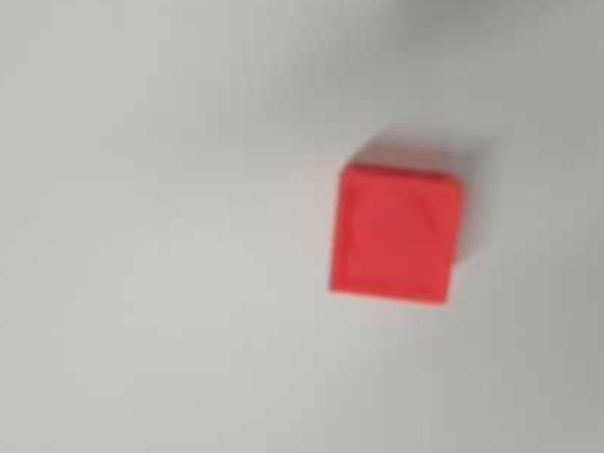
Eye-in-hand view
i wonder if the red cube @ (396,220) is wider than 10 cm No.
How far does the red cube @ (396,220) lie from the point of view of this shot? 12.9 in, roughly.
